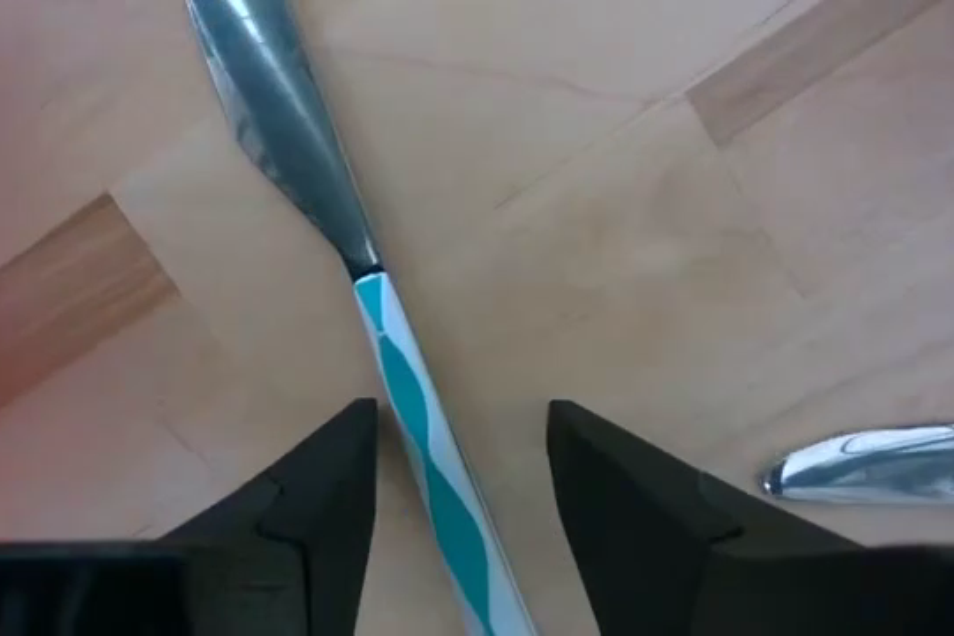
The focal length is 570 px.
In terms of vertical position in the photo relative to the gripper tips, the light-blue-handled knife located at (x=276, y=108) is further up.
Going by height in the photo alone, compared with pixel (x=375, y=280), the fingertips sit lower.
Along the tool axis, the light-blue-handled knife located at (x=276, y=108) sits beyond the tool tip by 10 mm.
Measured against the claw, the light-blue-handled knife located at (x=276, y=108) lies left.
